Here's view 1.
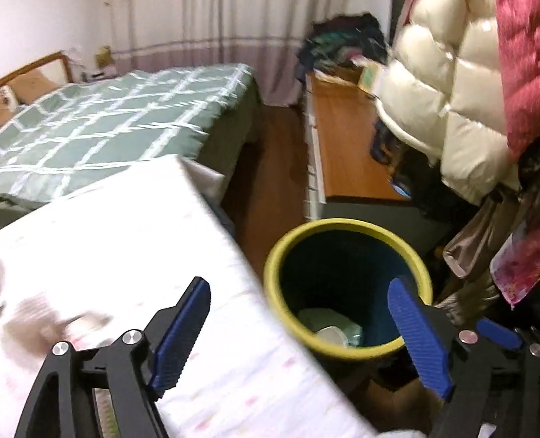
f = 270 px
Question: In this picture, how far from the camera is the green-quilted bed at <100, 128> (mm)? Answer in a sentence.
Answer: The distance from the camera to the green-quilted bed at <100, 128> is 1095 millimetres.

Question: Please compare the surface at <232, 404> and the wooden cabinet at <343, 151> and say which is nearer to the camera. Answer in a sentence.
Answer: Of the two, the surface at <232, 404> and the wooden cabinet at <343, 151>, the one nearest the camera is the surface at <232, 404>.

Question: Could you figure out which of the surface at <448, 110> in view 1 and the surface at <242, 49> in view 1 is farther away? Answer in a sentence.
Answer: Of the surface at <448, 110> in view 1 and the surface at <242, 49> in view 1, the more distant from the viewpoint is the surface at <242, 49> in view 1.

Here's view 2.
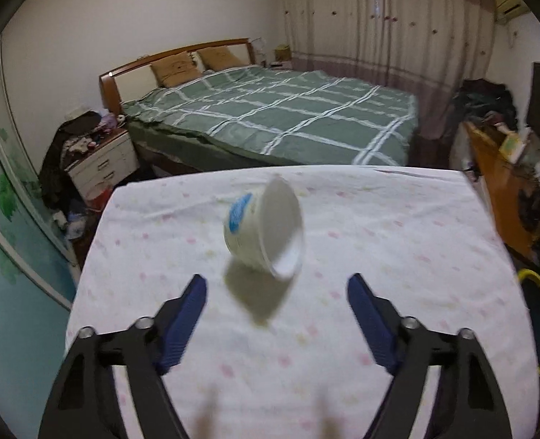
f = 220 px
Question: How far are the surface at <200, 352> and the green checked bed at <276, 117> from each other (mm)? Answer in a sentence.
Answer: A straight line from the surface at <200, 352> to the green checked bed at <276, 117> would be 1028 millimetres long.

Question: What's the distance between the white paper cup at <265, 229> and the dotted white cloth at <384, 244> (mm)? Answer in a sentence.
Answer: A straight line from the white paper cup at <265, 229> to the dotted white cloth at <384, 244> would be 151 millimetres long.

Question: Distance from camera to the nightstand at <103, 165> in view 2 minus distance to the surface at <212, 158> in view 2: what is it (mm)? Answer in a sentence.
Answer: From the viewpoint, the nightstand at <103, 165> in view 2 is farther than the surface at <212, 158> in view 2 by approximately 341 millimetres.

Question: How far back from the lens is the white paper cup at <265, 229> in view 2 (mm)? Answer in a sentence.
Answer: The camera sees the white paper cup at <265, 229> in view 2 at a depth of 159 millimetres.

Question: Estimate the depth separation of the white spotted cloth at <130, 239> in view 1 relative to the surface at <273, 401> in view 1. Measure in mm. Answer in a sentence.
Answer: The additional distance from the camera to the white spotted cloth at <130, 239> in view 1, beyond the surface at <273, 401> in view 1, is 138 millimetres.

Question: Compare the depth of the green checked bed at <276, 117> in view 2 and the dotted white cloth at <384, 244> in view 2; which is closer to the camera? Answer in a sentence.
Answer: Between the green checked bed at <276, 117> in view 2 and the dotted white cloth at <384, 244> in view 2, the one closer to the camera is the dotted white cloth.

